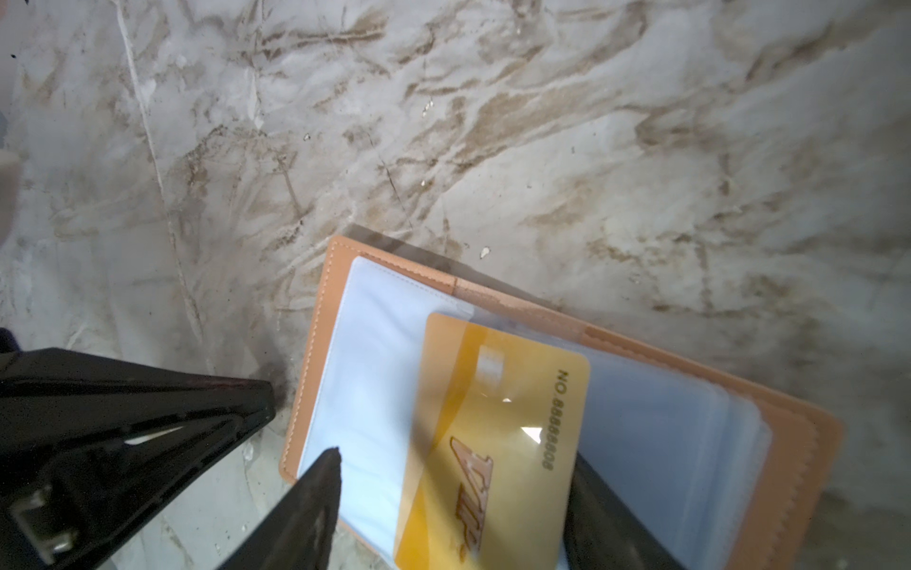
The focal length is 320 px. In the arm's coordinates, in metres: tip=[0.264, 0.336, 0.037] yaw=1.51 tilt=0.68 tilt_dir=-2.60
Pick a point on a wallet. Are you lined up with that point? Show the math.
Wallet: at (804, 428)
Going straight down, the gripper lands at: (455, 461)
Offset right in the picture ≈ 0.086 m
Offset up in the picture ≈ 0.016 m
Picture right, in the arm's axes = (cos(yaw), sin(yaw)) = (cos(1.51), sin(1.51)) = (0.061, 0.998)
Picture up, in the arm's axes = (-sin(yaw), cos(yaw)) = (-0.998, 0.061)
Move = offset right * picture right + offset up * picture up = 0.086 * (0.061, 0.998) + 0.016 * (-0.998, 0.061) = (-0.011, 0.087) m
New position = tip + move = (0.264, 0.336) + (-0.011, 0.087) = (0.253, 0.423) m
Distance to move = sqrt((-0.011)^2 + 0.087^2) = 0.088 m
Lined up (within 0.02 m)? 0.088 >= 0.02, so no
